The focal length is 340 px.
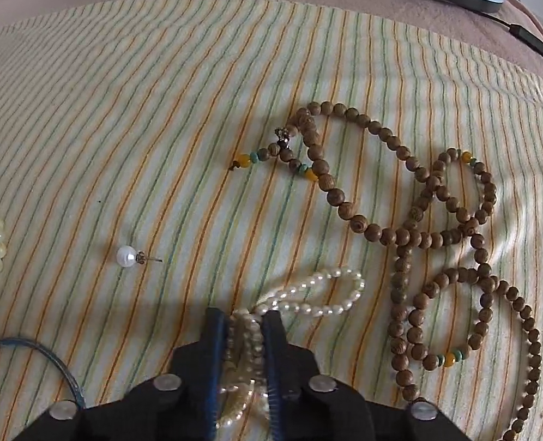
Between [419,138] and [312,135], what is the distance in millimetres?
61

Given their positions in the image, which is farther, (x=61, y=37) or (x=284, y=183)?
(x=61, y=37)

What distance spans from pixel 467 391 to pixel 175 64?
0.220 meters

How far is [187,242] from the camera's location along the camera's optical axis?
0.129 metres

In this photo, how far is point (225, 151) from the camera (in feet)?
0.486

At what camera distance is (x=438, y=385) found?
11.0 cm

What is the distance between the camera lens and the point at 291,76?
16.9 centimetres

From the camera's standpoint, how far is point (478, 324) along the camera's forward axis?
11.7cm

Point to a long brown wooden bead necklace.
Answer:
(452,234)

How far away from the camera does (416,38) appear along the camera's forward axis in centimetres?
20.0

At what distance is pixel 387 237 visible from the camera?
0.131 meters

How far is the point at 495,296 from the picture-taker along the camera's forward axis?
0.125 metres

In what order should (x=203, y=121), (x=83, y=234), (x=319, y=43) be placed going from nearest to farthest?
(x=83, y=234)
(x=203, y=121)
(x=319, y=43)

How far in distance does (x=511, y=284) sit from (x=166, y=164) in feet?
0.565

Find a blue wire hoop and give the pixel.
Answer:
(15,376)

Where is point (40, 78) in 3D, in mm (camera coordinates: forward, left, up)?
(172, 152, 99)

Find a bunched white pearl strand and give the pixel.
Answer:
(320,295)

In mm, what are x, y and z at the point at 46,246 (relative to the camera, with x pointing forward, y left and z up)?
(125, 100, -11)

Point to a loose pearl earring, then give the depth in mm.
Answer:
(128, 256), 122 mm

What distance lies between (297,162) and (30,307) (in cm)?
13.3

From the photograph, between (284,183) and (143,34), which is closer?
(284,183)
